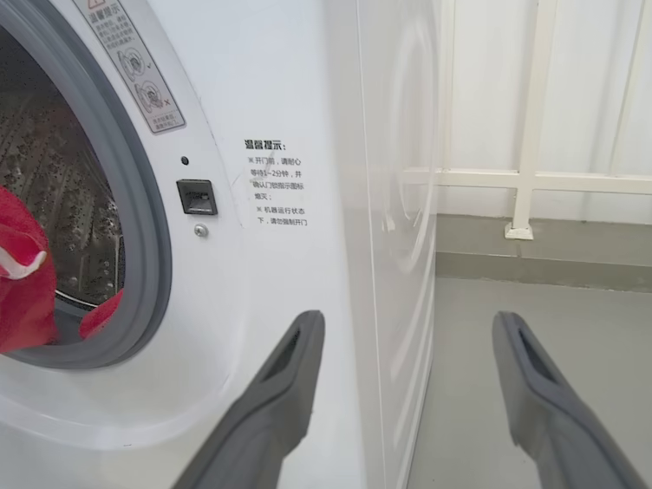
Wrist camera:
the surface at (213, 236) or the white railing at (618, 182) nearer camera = The surface at (213, 236).
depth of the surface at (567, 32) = 0.99 m.
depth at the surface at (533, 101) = 1.00 m.
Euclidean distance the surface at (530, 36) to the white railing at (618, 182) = 0.43 m.
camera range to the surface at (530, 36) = 1.03 m.
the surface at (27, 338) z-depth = 0.34 m.
